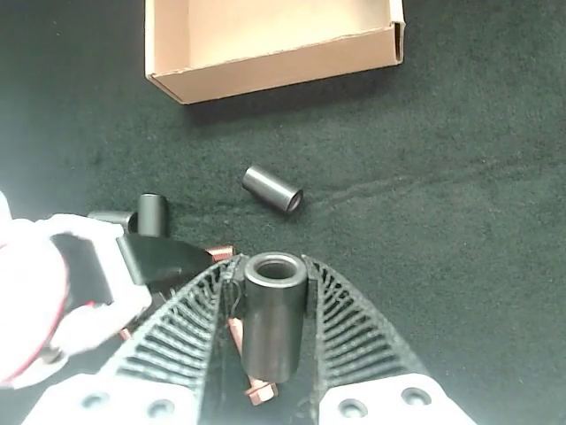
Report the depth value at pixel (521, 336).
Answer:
Roughly 20.6 centimetres from the viewpoint.
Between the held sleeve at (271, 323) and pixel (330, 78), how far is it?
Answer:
18.0 centimetres
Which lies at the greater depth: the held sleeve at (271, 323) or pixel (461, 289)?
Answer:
The more distant is pixel (461, 289).
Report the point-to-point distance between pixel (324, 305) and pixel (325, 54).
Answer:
Estimated: 16.5 centimetres.
